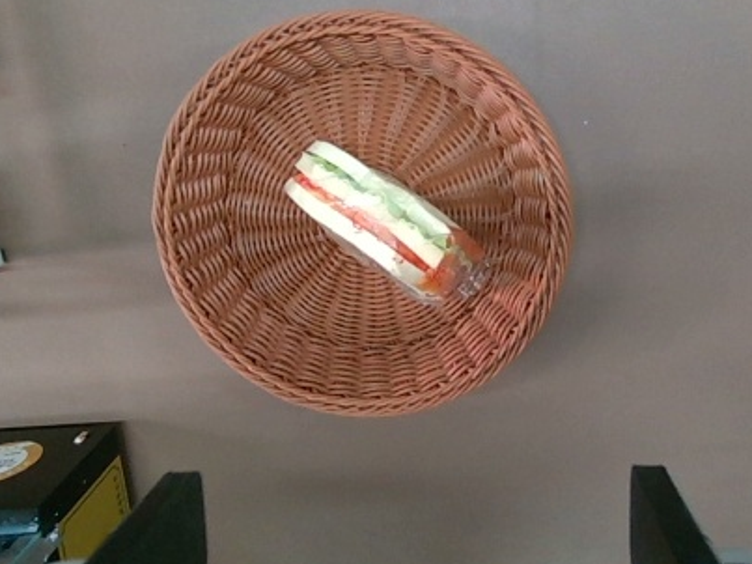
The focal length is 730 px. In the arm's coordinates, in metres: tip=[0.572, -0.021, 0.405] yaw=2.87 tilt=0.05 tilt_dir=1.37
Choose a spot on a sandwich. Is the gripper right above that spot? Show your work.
Sandwich: at (383, 219)
Going straight down, the gripper lands at: (445, 172)
Gap right in the picture ≈ -0.038 m
Gap up in the picture ≈ -0.017 m
Picture right, in the arm's axes = (cos(yaw), sin(yaw)) = (cos(2.87), sin(2.87)) = (-0.963, 0.268)
Picture up, in the arm's axes = (-sin(yaw), cos(yaw)) = (-0.268, -0.963)
Move = gap right * picture right + gap up * picture up = -0.038 * (-0.963, 0.268) + (-0.017) * (-0.268, -0.963) = (0.041, 0.006) m
Goal = tip + move = (0.572, -0.021) + (0.041, 0.006) = (0.613, -0.015) m
Distance to move = sqrt(0.041^2 + 0.006^2) = 0.041 m
Lined up (within 0.02 m)? 0.041 >= 0.02, so no
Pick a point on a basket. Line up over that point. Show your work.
Basket: at (237, 297)
Going straight down, the gripper lands at: (445, 172)
Gap right in the picture ≈ -0.160 m
Gap up in the picture ≈ -0.092 m
Picture right, in the arm's axes = (cos(yaw), sin(yaw)) = (cos(2.87), sin(2.87)) = (-0.963, 0.268)
Picture up, in the arm's axes = (-sin(yaw), cos(yaw)) = (-0.268, -0.963)
Move = gap right * picture right + gap up * picture up = -0.160 * (-0.963, 0.268) + (-0.092) * (-0.268, -0.963) = (0.179, 0.046) m
Goal = tip + move = (0.572, -0.021) + (0.179, 0.046) = (0.751, 0.025) m
Distance to move = sqrt(0.179^2 + 0.046^2) = 0.185 m
Lined up before the move (within 0.02 m)? 0.185 >= 0.02, so no
